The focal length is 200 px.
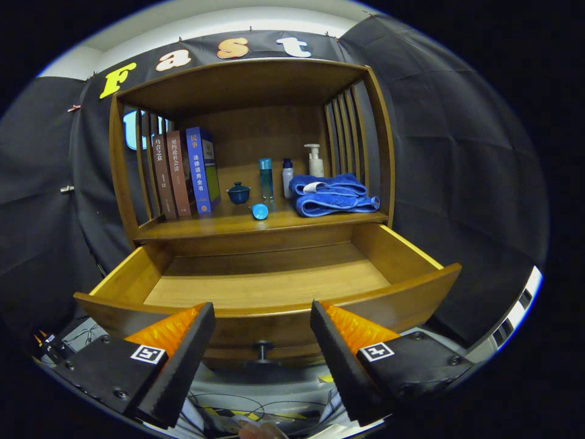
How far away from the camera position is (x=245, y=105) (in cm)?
52.4

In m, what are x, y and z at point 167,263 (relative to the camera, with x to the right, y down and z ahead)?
(-0.306, 0.125, 0.412)

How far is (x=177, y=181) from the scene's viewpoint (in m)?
0.468

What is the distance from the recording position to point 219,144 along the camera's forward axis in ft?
2.014

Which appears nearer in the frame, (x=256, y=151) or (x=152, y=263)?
(x=152, y=263)

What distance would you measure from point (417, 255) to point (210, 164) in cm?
59.1

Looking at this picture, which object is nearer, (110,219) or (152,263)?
(152,263)

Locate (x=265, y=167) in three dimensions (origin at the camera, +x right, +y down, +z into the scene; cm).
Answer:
(-7.8, -17.8, 57.8)

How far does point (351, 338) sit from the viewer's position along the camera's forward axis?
0.291 ft

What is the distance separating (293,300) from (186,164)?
1.579 ft

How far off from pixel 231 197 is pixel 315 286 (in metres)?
0.388

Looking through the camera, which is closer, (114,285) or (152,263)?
(114,285)

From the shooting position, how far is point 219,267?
0.424 m

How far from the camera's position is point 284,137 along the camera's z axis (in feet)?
2.082

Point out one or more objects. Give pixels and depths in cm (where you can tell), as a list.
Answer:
- dark round knob (262, 349)
- countertop (234, 224): 41.0 cm
- wooden drawer (267, 286): 35.8 cm
- folded blue towel (334, 188): 44.1 cm
- white pump bottle (315, 160): 58.4 cm
- cabinet (252, 152): 64.1 cm

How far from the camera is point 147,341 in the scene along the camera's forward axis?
64 millimetres

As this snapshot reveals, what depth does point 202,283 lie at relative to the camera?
36.2 centimetres

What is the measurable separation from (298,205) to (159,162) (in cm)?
38.6
